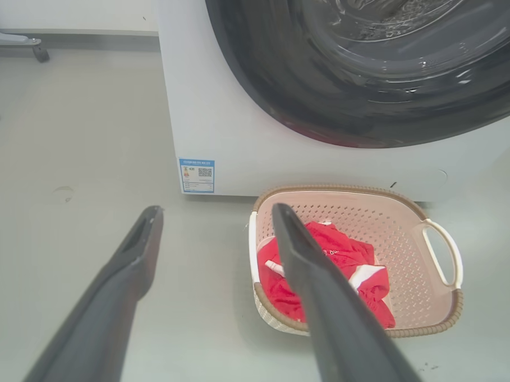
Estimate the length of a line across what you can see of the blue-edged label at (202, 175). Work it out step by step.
Real span ≈ 6.7 cm
Opposite edges: (181, 175), (214, 176)
Span in pixels = √((214 - 181)² + (176 - 175)²) = 33 px
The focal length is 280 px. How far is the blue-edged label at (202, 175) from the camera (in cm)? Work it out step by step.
Distance from the camera = focal length × real span / span in pixels = 280 × 6.7 / 33 = 56.8 cm
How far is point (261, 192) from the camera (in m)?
0.602
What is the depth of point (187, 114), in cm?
43.4
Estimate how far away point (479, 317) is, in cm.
50.7
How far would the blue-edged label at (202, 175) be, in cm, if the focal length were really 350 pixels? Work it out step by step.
Distance from the camera = focal length × real span / span in pixels = 350 × 6.7 / 33 = 71.1 cm
